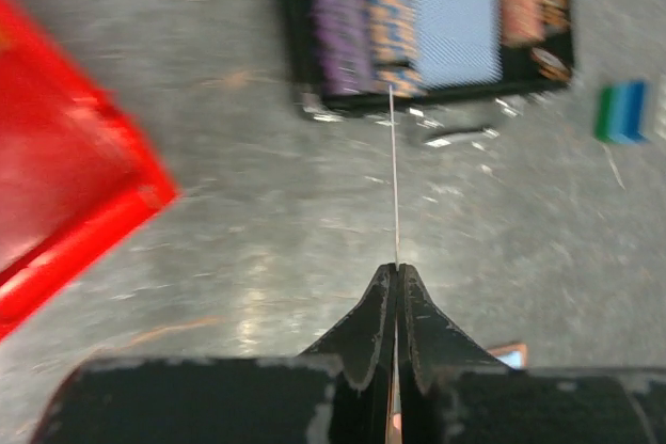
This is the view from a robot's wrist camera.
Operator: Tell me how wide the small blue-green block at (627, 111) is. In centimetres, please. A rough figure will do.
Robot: 5 centimetres
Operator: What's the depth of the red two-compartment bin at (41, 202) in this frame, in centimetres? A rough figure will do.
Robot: Around 26 centimetres.
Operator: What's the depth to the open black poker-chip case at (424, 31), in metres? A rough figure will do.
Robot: That's 0.37 metres.
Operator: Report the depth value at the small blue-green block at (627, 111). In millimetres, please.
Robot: The camera is 520 millimetres from the small blue-green block at (627, 111).
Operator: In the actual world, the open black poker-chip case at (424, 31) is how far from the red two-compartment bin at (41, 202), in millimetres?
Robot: Around 284 millimetres.
